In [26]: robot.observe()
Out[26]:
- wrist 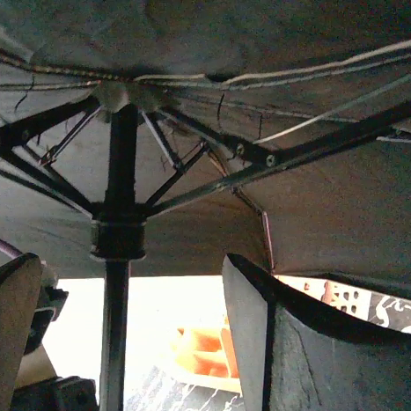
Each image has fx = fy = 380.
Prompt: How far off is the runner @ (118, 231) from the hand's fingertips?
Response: 1.3 centimetres

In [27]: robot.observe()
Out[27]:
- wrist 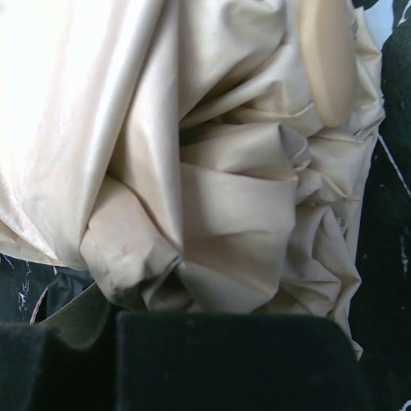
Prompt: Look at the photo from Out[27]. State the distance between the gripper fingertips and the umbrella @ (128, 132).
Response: 8.9 centimetres

